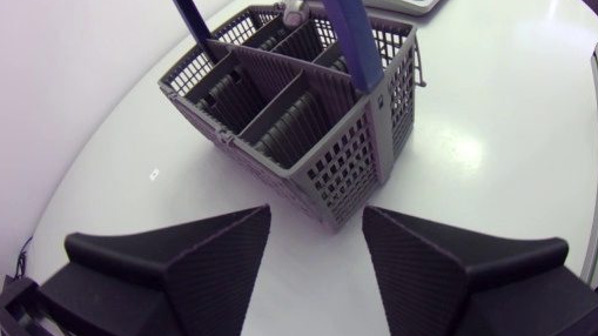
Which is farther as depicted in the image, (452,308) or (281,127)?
(281,127)

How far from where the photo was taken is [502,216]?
0.179 metres

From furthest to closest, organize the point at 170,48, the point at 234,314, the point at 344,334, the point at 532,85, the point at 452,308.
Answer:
the point at 170,48 > the point at 532,85 > the point at 344,334 > the point at 234,314 > the point at 452,308

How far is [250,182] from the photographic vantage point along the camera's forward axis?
0.952 ft

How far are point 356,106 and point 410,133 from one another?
0.139m

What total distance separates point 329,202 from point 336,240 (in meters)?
0.064

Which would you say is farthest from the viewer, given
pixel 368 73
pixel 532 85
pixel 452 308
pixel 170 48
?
pixel 170 48

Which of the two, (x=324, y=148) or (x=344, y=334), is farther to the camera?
(x=344, y=334)

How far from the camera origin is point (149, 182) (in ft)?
1.163

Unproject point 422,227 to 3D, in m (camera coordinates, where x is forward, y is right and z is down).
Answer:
(0.070, 0.035, 0.018)

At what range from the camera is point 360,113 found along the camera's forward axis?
0.146 metres

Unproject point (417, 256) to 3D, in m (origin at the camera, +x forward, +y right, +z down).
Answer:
(0.061, 0.030, 0.024)

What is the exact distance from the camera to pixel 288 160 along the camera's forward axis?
0.206 metres

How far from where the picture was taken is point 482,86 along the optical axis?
249 mm

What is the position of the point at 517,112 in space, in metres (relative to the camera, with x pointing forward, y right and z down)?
(0.216, 0.240, -0.057)

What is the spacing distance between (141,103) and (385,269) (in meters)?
0.587

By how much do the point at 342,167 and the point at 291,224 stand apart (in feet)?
0.348

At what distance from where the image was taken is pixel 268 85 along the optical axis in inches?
9.65

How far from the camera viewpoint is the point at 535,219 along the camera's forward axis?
16.4cm

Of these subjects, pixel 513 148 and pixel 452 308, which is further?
pixel 513 148

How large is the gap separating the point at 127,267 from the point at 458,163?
256 mm

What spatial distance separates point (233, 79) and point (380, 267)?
22.9 cm

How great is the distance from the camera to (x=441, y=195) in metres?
0.212
